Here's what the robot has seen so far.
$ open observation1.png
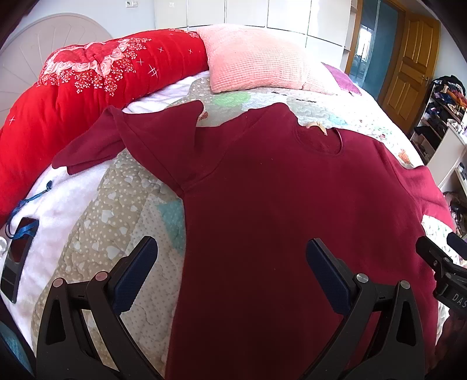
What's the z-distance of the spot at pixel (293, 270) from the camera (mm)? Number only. 144
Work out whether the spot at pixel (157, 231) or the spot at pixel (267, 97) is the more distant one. spot at pixel (267, 97)
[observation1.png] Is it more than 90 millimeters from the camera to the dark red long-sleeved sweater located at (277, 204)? Yes.
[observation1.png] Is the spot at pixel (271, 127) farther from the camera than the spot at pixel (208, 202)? Yes.
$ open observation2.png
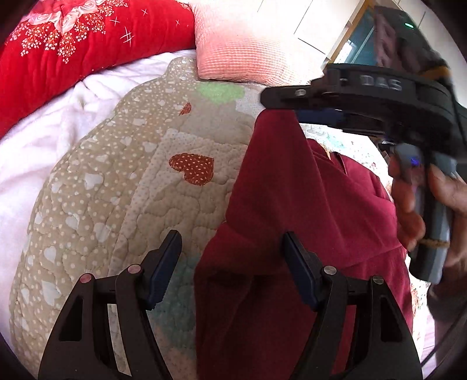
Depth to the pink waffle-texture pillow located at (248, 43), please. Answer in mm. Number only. 264
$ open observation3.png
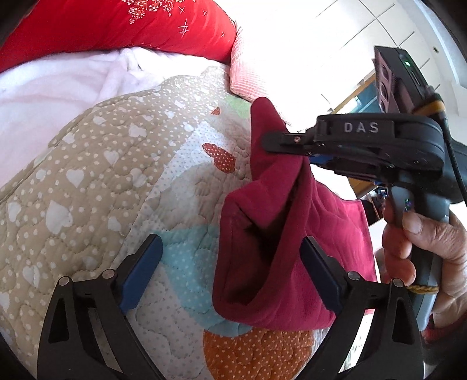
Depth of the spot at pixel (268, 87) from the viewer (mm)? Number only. 338
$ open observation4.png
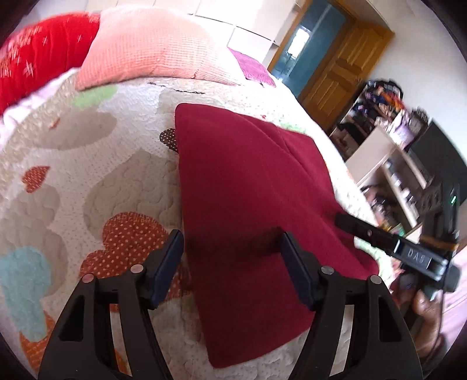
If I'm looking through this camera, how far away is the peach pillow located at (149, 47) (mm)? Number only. 237
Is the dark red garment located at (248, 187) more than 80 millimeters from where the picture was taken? Yes.
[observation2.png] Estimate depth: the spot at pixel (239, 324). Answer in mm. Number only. 99
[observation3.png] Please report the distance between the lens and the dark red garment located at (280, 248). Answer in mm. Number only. 103
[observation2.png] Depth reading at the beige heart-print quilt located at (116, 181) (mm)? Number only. 131
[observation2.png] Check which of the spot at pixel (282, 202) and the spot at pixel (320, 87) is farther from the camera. spot at pixel (282, 202)
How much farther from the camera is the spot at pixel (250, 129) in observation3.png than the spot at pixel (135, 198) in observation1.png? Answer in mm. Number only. 100
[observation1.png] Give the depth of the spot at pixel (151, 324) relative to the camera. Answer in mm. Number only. 111
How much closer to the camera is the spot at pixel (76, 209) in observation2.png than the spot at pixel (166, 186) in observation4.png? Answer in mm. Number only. 79
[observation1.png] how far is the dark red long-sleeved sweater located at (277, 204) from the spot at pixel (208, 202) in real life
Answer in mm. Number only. 74
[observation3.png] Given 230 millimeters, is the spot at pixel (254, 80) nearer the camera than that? No.
